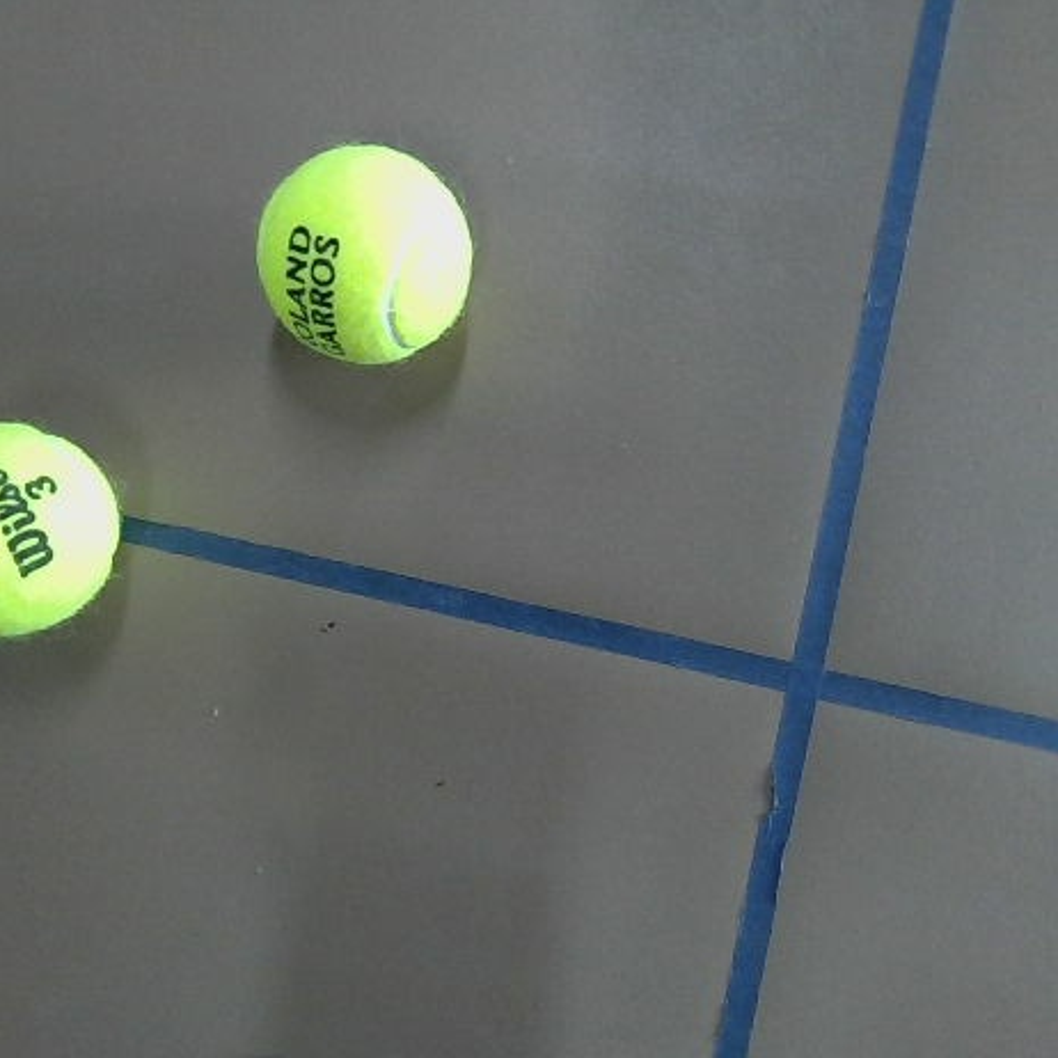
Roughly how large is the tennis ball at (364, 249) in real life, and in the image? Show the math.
Real size ≈ 6.5 cm
Endpoints: (364, 145), (364, 362)
Size in pixels = 362 - 145 = 217 px
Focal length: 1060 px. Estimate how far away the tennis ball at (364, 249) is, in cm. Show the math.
Distance = focal length × real size / size in pixels = 1060 × 6.5 / 217 = 31.8 cm
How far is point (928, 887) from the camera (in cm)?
33.6
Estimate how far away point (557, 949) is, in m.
0.34
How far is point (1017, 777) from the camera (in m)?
0.34
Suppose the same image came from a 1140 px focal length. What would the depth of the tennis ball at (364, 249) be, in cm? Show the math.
Distance = focal length × real size / size in pixels = 1140 × 6.5 / 217 = 34.1 cm
